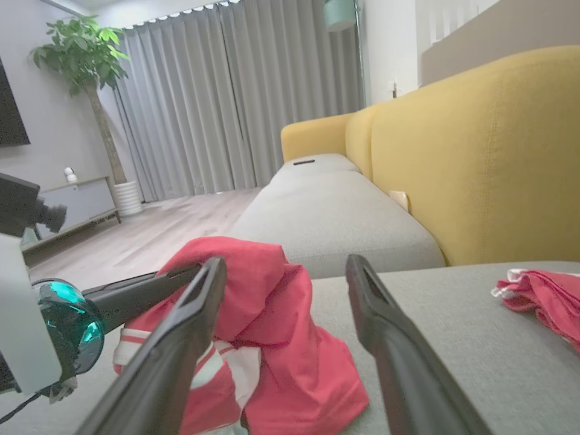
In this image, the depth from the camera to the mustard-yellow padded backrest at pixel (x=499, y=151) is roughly 0.527 meters.
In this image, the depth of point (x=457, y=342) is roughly 0.285 meters.
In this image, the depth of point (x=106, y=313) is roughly 0.182 meters.
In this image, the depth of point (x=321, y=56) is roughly 3.561 meters.
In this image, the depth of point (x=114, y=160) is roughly 3.325 meters.
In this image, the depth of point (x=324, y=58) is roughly 3.561 meters.
